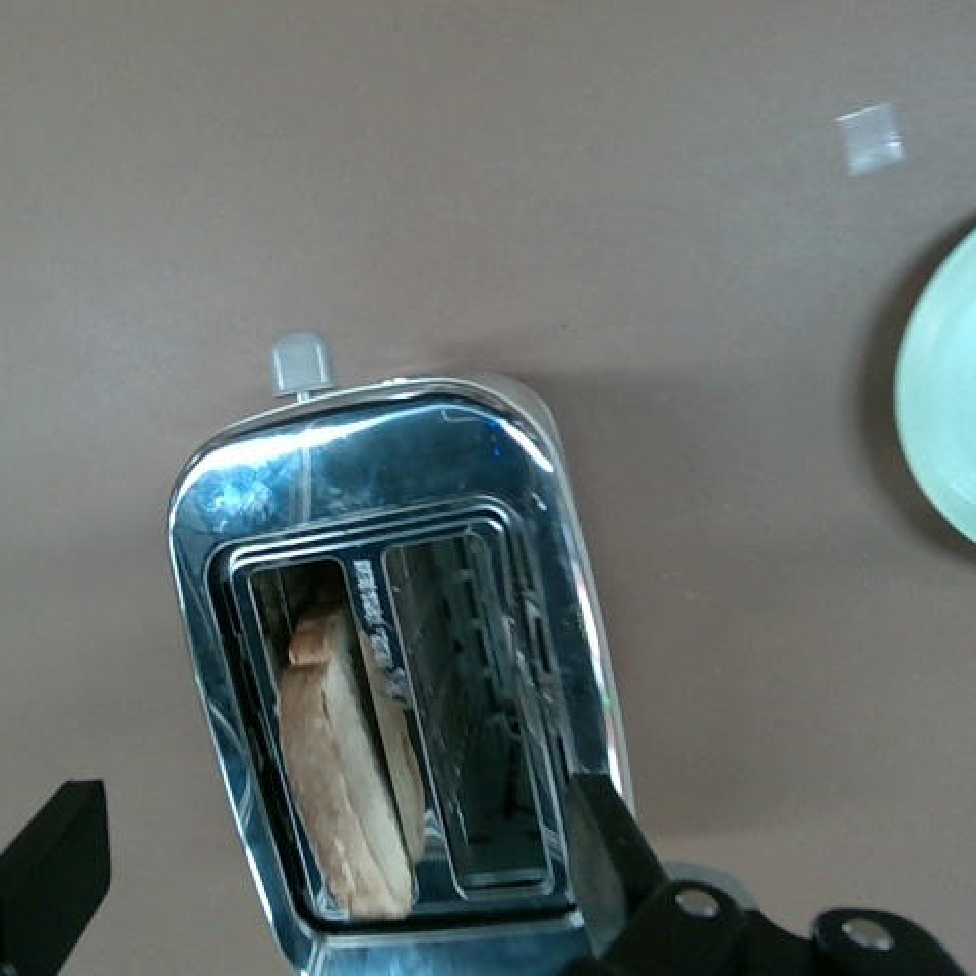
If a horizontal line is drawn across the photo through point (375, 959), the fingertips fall above it.
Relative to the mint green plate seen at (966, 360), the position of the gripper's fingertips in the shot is lower.
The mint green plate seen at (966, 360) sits 396 mm from the gripper's fingertips.
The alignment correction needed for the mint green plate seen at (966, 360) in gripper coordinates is 297 mm right and 110 mm up.
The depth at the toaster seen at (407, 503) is 273 mm.
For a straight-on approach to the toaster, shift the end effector 15 mm right and 50 mm up.
